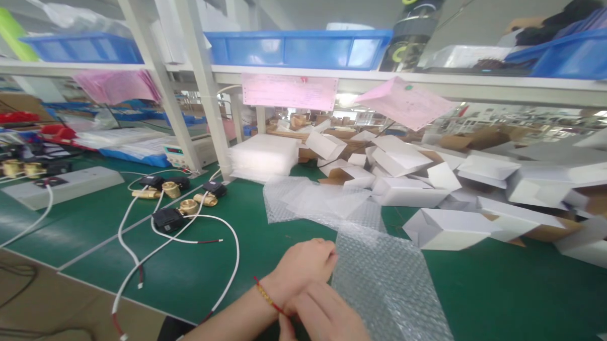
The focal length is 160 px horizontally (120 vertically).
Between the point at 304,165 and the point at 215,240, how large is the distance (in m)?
0.574

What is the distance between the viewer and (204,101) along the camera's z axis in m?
0.426

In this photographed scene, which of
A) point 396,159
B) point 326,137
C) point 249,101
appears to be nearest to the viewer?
point 249,101

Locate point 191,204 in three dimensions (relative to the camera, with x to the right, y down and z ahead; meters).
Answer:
(-0.290, 0.116, 0.403)

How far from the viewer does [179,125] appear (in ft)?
1.666

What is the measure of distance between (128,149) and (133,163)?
0.111m

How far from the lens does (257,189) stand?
0.573 m

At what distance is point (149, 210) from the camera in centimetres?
47.7

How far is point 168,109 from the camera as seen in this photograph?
0.466 meters

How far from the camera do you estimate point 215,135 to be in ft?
1.619

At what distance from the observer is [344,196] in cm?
53.4

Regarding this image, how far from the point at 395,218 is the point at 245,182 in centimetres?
53.6

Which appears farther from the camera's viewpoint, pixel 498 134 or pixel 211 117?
pixel 498 134

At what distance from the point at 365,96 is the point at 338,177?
0.413 m

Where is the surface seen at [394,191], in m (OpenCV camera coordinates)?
(0.277, 0.083, 0.503)

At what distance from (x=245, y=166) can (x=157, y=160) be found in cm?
42.2

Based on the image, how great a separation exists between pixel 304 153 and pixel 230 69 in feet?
1.875

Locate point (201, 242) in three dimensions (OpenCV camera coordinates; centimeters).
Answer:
(-23.3, 21.9, 35.7)

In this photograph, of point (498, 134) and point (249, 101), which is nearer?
point (249, 101)

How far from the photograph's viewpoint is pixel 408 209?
56.7 centimetres

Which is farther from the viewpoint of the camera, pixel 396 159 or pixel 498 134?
pixel 498 134

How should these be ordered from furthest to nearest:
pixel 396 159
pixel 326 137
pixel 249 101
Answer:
pixel 326 137, pixel 396 159, pixel 249 101

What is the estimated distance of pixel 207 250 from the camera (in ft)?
1.127
